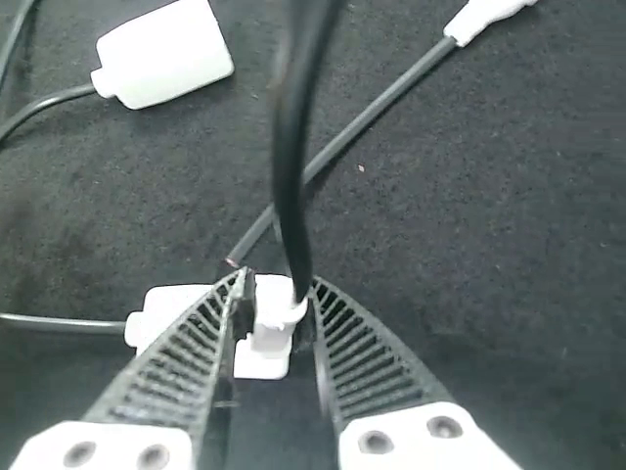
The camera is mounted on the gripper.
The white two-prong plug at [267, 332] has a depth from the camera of 0.122 metres.
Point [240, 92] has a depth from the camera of 0.185 metres.
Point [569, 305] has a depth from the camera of 0.148 metres.
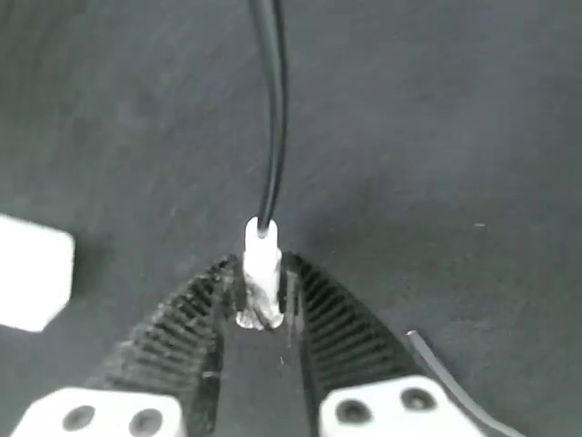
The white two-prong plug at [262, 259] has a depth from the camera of 0.131 metres.
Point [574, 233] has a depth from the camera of 0.165 metres.
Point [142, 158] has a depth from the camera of 0.152 metres.
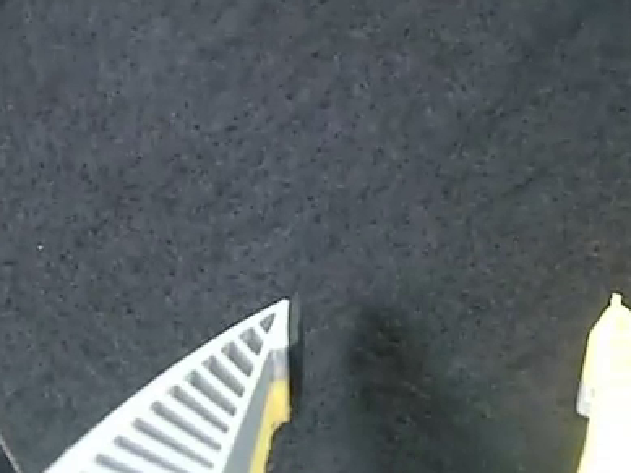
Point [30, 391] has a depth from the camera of 0.160 metres.
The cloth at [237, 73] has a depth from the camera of 0.145 metres.
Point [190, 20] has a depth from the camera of 0.148 metres.
